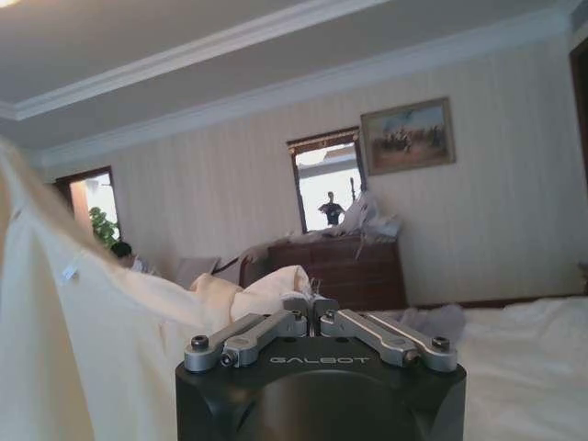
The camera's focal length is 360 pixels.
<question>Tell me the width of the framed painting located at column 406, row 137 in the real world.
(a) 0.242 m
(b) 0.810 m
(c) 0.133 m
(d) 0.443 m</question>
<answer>(b) 0.810 m</answer>
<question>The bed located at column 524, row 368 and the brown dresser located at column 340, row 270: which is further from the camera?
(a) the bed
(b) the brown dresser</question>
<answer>(b) the brown dresser</answer>
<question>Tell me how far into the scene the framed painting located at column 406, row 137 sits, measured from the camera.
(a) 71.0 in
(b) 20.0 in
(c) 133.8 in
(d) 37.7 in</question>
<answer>(c) 133.8 in</answer>
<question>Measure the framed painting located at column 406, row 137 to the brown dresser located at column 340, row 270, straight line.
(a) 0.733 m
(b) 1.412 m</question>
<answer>(b) 1.412 m</answer>
